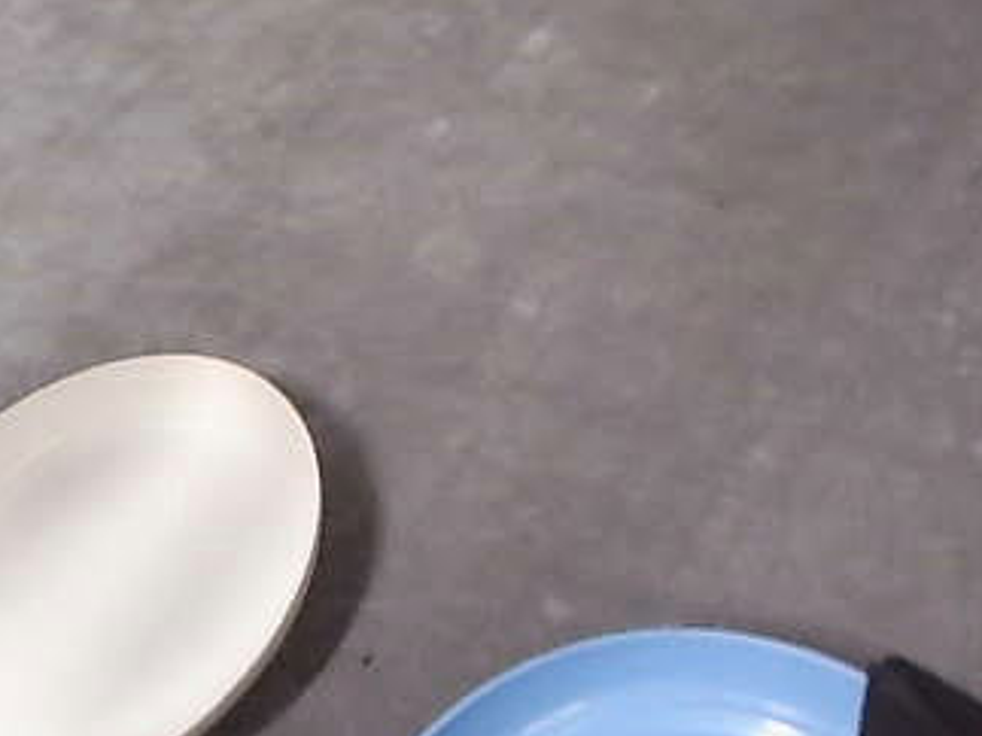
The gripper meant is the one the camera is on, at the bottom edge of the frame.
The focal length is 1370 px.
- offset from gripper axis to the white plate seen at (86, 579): 10.8 centimetres to the left, then 20.1 centimetres down.
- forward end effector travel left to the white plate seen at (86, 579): 37.5 centimetres.
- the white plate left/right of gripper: Left.
